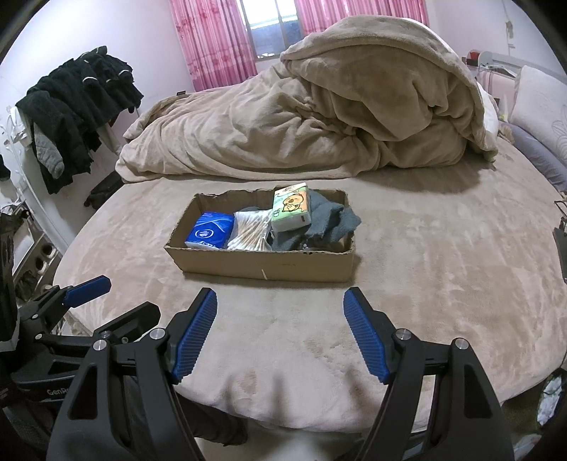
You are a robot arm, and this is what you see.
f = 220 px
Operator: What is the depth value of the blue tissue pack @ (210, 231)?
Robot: about 29.9cm
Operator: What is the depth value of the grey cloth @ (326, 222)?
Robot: about 24.2cm
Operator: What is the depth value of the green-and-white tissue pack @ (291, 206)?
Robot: about 25.6cm
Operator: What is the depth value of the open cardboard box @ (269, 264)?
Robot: about 26.4cm
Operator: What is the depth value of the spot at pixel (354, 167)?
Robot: about 44.8cm
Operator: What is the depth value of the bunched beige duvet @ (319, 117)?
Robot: about 43.6cm
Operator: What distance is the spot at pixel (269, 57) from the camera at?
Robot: about 207.4cm
